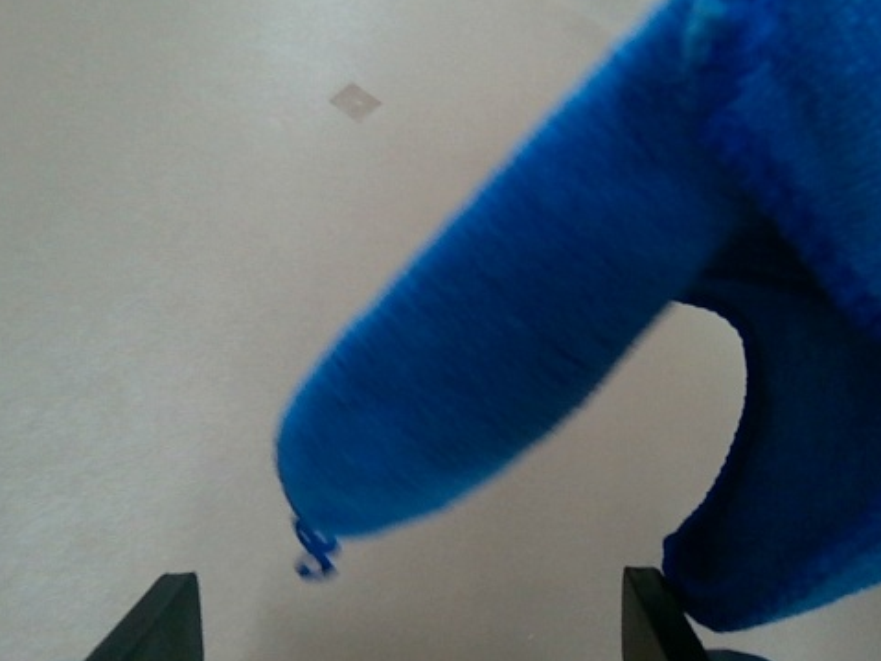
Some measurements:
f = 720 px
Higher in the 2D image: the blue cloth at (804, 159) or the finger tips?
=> the blue cloth at (804, 159)
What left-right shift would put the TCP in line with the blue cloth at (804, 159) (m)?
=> 0.055 m to the right
